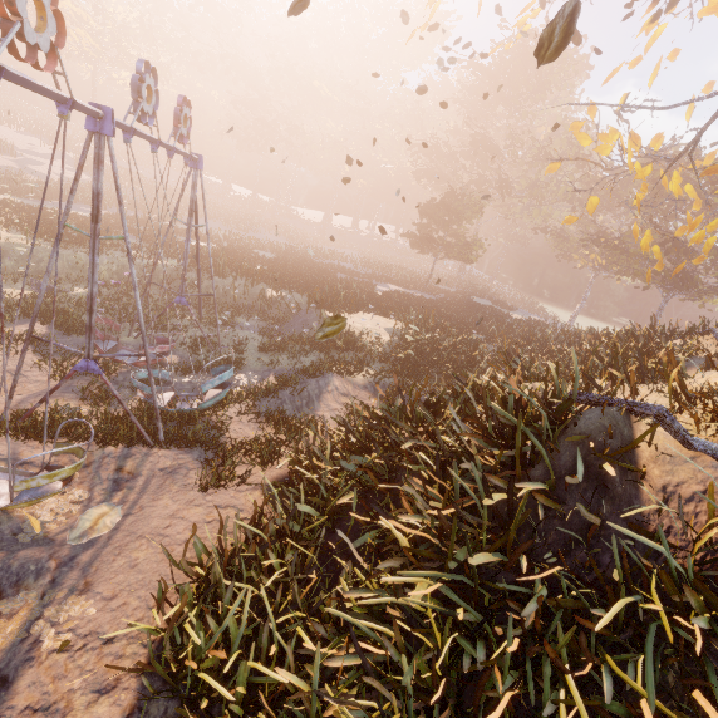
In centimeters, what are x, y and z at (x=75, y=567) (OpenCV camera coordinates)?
(-411, 302, 598)

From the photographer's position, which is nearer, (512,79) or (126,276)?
(126,276)

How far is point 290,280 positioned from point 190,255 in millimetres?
6297

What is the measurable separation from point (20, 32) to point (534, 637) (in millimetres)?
8337

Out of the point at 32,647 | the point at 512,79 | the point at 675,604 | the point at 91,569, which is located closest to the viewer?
the point at 675,604

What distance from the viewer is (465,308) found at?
3152 cm

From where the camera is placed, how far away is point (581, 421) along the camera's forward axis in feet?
15.2

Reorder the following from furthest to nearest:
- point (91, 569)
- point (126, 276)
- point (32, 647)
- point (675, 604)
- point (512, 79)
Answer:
point (512, 79) > point (126, 276) > point (91, 569) > point (32, 647) > point (675, 604)

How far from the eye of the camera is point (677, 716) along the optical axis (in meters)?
2.77

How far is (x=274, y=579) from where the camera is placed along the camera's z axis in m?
5.95

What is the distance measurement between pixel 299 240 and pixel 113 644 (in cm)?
5364

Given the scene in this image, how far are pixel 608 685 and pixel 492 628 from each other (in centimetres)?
102

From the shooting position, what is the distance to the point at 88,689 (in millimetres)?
4602

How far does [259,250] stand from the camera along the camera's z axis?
37175mm

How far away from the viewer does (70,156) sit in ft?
157

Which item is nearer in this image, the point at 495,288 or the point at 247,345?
the point at 247,345

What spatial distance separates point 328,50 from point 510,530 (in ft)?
220

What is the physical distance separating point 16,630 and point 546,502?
21.2 ft

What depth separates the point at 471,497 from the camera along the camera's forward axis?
4.88 m

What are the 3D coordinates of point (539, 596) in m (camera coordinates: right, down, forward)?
(1.61, 2.11, 3.61)

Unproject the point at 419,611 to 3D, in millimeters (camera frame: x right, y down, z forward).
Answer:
(714, 2945, 4751)

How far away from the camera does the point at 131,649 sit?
503cm

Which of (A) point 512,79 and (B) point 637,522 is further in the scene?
(A) point 512,79
